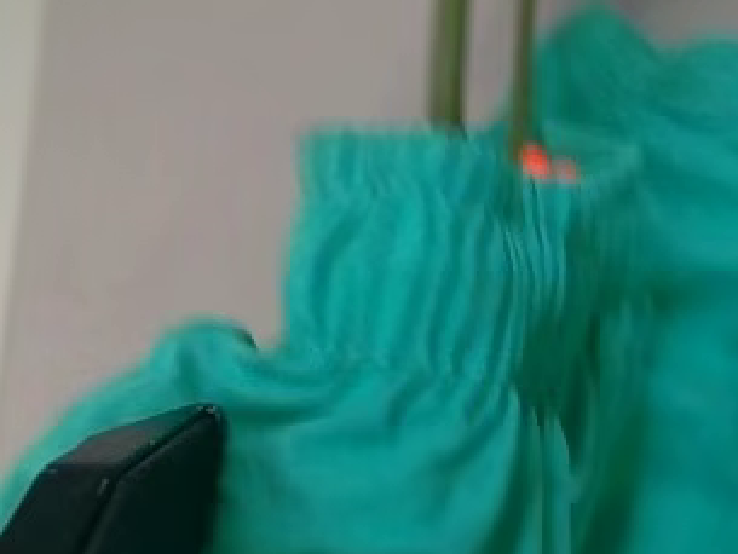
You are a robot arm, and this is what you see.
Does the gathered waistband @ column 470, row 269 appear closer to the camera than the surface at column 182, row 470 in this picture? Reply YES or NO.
NO
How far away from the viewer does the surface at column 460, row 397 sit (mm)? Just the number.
109
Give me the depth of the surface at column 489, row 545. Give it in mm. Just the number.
102
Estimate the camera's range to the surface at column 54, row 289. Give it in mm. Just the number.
401
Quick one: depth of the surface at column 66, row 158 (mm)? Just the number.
456
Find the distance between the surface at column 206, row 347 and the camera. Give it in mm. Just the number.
111
